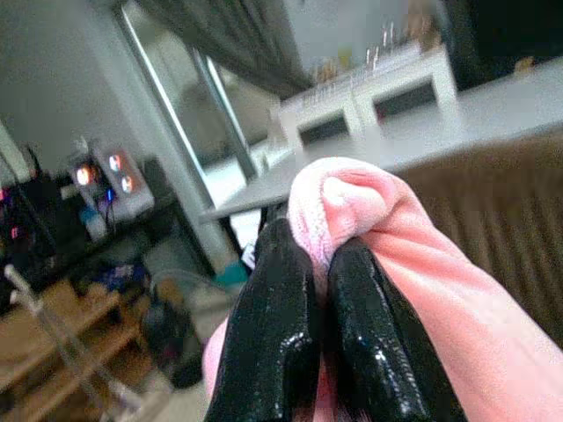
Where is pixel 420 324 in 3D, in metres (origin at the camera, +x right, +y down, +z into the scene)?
(0.025, 0.021, 0.065)

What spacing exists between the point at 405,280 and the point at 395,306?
4.1 centimetres

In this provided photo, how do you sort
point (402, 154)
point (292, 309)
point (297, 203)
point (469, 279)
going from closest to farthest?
point (292, 309), point (297, 203), point (469, 279), point (402, 154)

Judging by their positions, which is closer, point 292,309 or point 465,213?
point 292,309

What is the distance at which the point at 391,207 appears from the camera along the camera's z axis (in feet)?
0.36

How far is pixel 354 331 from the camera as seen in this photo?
62 mm

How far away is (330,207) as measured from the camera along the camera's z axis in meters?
0.08

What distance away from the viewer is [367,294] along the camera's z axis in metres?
0.07

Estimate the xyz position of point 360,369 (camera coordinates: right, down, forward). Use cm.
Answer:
(1.3, 2.7, 6.0)

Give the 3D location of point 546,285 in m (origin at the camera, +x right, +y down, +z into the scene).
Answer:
(0.405, 0.116, 0.537)

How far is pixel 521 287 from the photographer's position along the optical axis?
558mm

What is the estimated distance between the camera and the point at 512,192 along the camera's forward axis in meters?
0.57

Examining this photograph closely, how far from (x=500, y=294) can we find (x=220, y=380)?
103 mm

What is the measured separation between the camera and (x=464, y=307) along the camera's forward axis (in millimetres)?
104

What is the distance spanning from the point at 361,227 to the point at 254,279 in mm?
33

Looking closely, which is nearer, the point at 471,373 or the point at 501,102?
the point at 471,373

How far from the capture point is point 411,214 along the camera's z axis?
11.8 cm

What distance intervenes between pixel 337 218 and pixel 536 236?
1.974 ft

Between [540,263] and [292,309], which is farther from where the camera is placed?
[540,263]

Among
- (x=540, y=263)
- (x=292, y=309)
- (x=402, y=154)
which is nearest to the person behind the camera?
(x=292, y=309)

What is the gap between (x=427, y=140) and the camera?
3.001 feet
